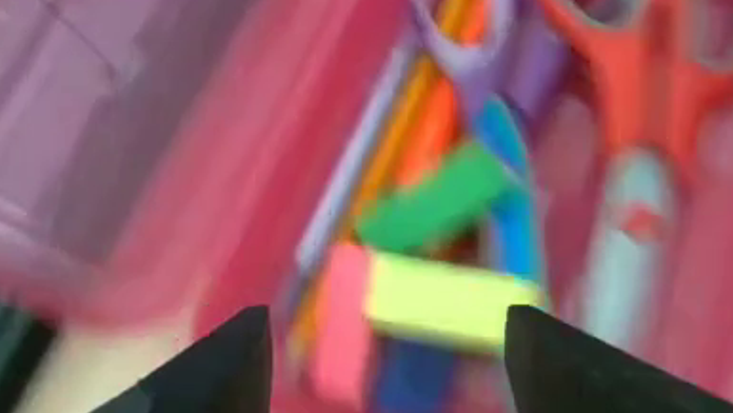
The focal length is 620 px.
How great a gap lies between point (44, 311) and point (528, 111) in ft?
0.529

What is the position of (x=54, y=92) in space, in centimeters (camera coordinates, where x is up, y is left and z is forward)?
(4.3, 11.8, 22.7)

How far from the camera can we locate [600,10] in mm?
209

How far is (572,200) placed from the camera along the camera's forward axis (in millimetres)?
192

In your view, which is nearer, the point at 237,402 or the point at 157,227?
the point at 237,402

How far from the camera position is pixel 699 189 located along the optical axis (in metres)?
0.185

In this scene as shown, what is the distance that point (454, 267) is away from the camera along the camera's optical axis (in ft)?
0.620

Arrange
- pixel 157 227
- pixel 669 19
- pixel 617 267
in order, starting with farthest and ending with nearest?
pixel 157 227, pixel 669 19, pixel 617 267

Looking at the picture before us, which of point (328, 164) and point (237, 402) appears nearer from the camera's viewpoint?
point (237, 402)

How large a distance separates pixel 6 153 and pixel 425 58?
0.151m

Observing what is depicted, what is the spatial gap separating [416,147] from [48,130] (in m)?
0.135

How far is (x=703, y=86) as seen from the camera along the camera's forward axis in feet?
0.606

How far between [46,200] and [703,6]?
224 mm

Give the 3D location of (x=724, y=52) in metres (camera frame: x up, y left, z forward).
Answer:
(0.047, -0.109, 0.194)

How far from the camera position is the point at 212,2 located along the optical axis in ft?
0.898

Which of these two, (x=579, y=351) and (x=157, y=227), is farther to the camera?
(x=157, y=227)

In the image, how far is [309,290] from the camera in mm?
200

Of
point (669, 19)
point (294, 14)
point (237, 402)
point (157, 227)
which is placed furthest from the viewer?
point (294, 14)

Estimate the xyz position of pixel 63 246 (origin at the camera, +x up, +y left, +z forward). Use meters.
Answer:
(-0.013, 0.102, 0.202)

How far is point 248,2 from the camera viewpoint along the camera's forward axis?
26.4cm

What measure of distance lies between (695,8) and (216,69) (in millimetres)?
173

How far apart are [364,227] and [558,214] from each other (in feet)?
0.196

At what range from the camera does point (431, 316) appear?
0.559ft
